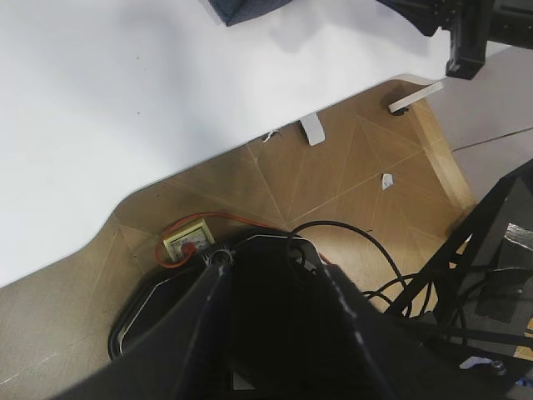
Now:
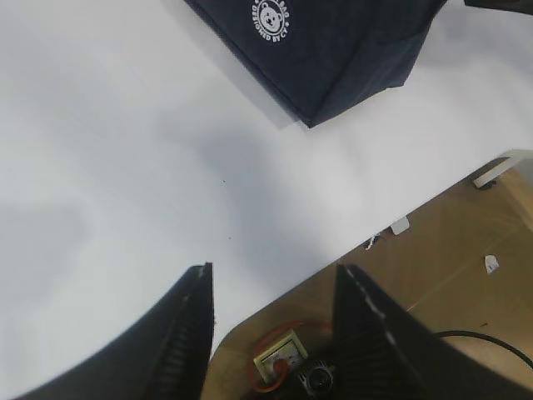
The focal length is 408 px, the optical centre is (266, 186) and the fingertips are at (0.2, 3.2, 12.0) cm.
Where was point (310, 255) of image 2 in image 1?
[215, 137]
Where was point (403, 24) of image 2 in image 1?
out of view
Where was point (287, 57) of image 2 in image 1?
out of view
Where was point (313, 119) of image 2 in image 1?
[232, 19]
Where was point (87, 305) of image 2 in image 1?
out of view
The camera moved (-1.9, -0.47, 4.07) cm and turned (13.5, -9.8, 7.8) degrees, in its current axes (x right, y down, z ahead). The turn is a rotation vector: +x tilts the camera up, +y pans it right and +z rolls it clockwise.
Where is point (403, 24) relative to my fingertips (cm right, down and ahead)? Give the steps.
Same point in image 1: out of view, so can't triangulate
Depth by eye ≈ 25.9 cm
Right of the camera = (x − centre x) × depth ÷ focal length = (403 − 266) × 25.9 ÷ 408 = 8.7 cm
Down from the camera = (y − centre y) × depth ÷ focal length = (24 − 186) × 25.9 ÷ 408 = -10.3 cm
From the fingertips = (right, down, depth) − fingertips = (8.7, -10.3, 25.9) − (0.2, 3.2, 12.0) = (8.5, -13.5, 13.9) cm
Would the fingertips close on that exact spot? no
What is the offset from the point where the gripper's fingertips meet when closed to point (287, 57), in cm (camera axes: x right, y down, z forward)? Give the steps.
Same point in image 1: out of view, so can't triangulate
Depth by eye ≈ 32.1 cm
Right of the camera = (x − centre x) × depth ÷ focal length = (287 − 266) × 32.1 ÷ 408 = 1.7 cm
Down from the camera = (y − centre y) × depth ÷ focal length = (57 − 186) × 32.1 ÷ 408 = -10.1 cm
From the fingertips = (right, down, depth) − fingertips = (1.7, -10.1, 32.1) − (0.2, 3.2, 12.0) = (1.5, -13.3, 20.1) cm
Would the fingertips close on that exact spot? no
